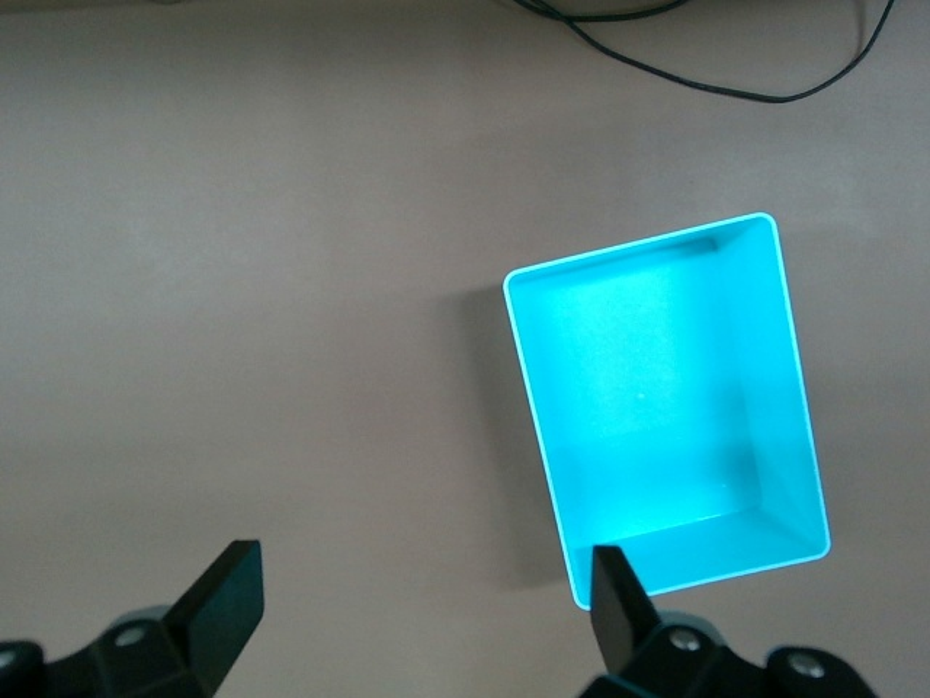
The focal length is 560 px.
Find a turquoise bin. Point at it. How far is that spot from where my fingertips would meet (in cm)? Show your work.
Where the fingertips would meet: at (431, 556), depth ≈ 16.4 cm
Turquoise bin: at (657, 345), depth ≈ 58.8 cm
Ahead = object depth - fingertip depth = 58.8 - 16.4 = 42.4 cm
Right of the fingertips ≈ 20.9 cm
Down from the fingertips ≈ -6.6 cm
Total distance = √(ahead² + right² + down²) = √(42.4² + 20.9² + (-6.6)²) = 47.7 cm
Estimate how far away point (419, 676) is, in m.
0.630
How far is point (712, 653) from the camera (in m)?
0.101
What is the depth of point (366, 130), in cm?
56.8
